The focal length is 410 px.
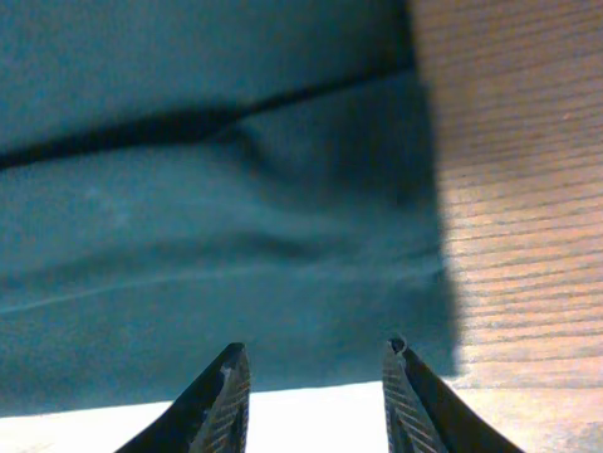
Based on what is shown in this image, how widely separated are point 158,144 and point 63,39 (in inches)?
2.07

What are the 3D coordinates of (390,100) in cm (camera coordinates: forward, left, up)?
(14.6, -3.2, 4.6)

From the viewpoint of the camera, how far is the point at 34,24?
15.6 cm

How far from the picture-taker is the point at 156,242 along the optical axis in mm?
172

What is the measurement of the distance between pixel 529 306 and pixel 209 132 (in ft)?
0.466

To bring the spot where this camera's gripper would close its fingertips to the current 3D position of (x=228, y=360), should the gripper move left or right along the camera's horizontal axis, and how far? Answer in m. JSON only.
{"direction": "left", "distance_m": 0.018}

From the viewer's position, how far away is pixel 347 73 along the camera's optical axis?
0.146 meters

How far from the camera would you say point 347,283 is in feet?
0.542

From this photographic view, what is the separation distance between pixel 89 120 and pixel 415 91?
0.419 feet

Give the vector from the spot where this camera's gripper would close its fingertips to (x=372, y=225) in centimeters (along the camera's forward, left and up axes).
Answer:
(6.1, -2.5, 3.5)

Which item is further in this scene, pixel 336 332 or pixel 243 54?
pixel 336 332

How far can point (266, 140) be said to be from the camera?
15.4cm

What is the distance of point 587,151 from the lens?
0.140 meters

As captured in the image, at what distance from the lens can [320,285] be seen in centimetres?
16.7

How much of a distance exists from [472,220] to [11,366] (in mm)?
224

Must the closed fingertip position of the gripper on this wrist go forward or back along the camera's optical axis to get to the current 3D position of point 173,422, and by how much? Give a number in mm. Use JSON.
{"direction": "back", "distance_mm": 33}

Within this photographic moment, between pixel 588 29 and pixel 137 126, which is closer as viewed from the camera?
pixel 588 29

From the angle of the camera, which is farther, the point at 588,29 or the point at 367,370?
the point at 367,370

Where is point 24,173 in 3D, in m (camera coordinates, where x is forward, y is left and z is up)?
(0.174, 0.117, 0.022)

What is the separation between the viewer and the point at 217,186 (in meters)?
0.156

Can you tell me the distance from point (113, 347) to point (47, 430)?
0.067m

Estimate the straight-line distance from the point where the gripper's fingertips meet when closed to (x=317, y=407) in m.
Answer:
0.099

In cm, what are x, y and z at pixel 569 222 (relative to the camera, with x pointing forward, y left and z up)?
(14.6, -9.9, 0.2)

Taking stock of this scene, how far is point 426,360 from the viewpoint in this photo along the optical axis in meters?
0.169

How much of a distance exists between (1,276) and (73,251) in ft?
0.133
